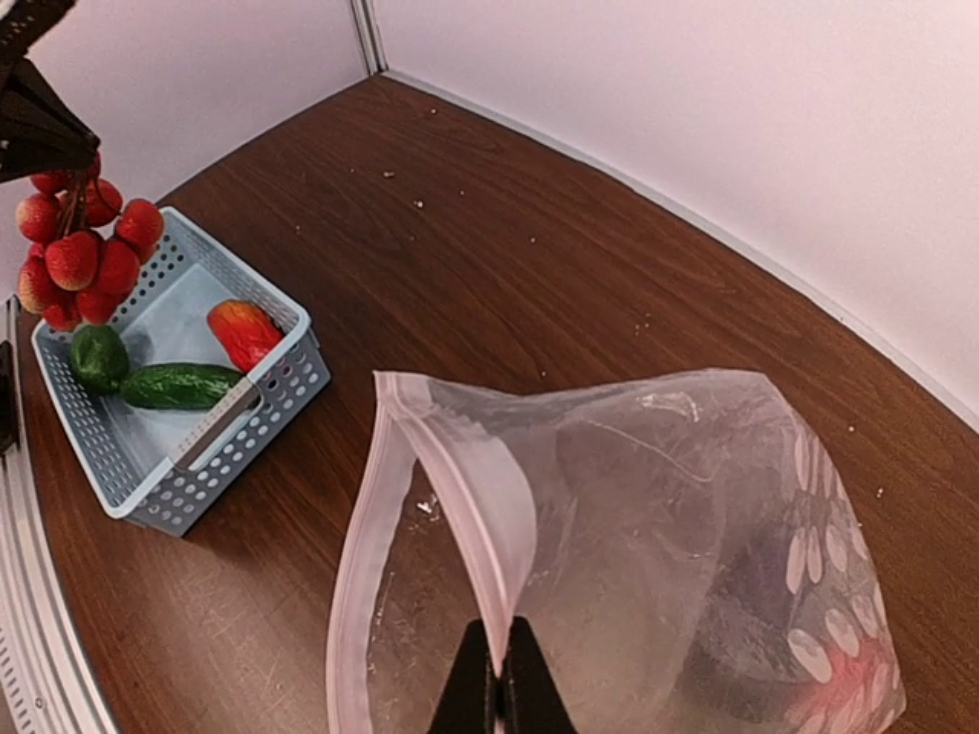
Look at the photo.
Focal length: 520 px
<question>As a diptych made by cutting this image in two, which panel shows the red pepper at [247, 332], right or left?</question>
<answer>left</answer>
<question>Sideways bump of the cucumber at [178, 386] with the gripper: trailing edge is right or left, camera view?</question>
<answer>right</answer>
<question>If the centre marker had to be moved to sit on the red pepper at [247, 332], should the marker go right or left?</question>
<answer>left</answer>
